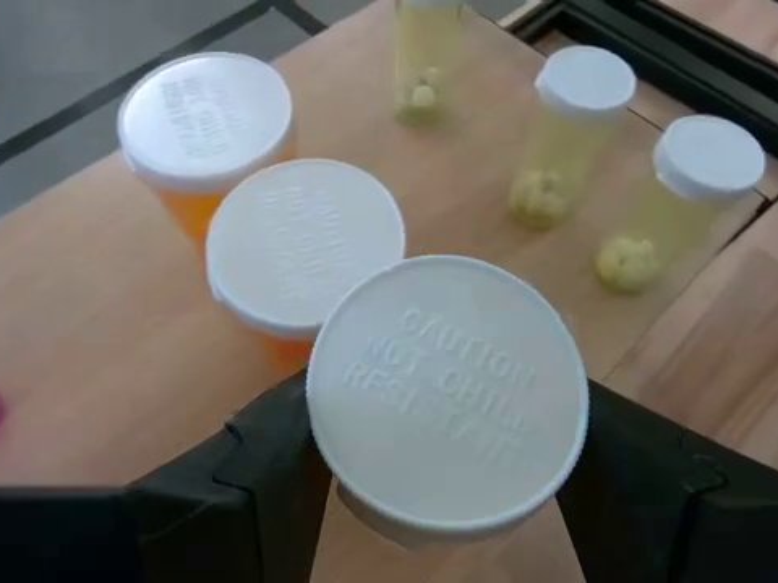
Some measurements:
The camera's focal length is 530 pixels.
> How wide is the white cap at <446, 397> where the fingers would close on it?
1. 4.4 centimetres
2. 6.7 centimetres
1
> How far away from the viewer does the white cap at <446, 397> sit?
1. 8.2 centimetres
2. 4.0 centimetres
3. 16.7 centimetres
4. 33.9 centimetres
1
